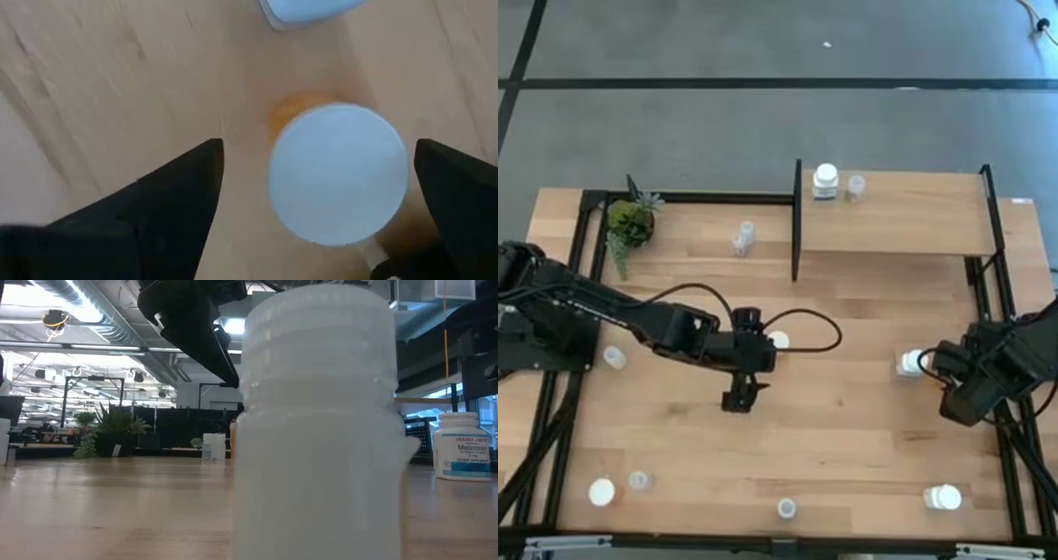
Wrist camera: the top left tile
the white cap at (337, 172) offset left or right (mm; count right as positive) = 2
